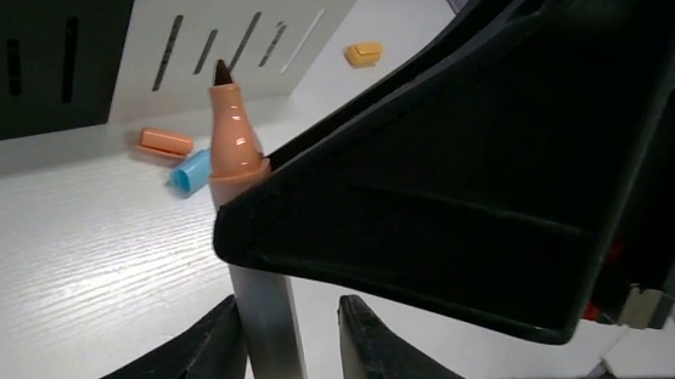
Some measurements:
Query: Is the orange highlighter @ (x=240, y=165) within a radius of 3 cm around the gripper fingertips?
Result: no
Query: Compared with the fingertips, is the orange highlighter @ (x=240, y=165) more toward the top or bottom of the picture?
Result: top
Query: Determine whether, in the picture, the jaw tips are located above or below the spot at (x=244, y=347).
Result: above
